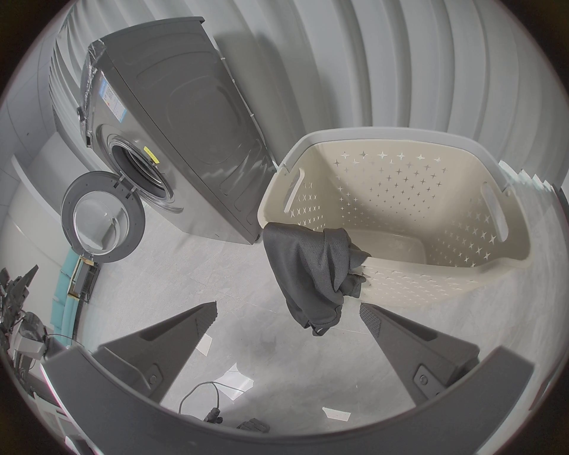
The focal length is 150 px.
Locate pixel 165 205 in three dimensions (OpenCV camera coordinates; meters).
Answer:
(-0.529, -0.094, 0.575)

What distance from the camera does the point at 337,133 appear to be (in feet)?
0.917

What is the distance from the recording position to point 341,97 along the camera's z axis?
52.1 cm

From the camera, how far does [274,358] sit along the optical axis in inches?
14.62

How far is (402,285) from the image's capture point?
204 mm

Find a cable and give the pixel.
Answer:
(217,396)

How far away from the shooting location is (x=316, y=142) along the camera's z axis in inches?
11.94

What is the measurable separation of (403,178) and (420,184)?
0.045 m

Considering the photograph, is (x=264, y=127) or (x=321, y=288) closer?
(x=321, y=288)

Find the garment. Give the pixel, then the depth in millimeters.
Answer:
(308, 267), 168 millimeters

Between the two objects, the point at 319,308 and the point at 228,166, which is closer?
the point at 319,308

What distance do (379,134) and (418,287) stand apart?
28.6cm

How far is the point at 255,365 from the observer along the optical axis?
373 mm

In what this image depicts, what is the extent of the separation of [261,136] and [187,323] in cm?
71.6

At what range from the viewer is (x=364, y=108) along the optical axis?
521mm

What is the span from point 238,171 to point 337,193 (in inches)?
13.30

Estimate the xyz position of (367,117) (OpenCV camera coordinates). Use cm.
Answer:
(37.2, -49.7, 55.5)

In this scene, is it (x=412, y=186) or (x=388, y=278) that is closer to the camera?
(x=388, y=278)

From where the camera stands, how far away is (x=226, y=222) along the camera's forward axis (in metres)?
0.497
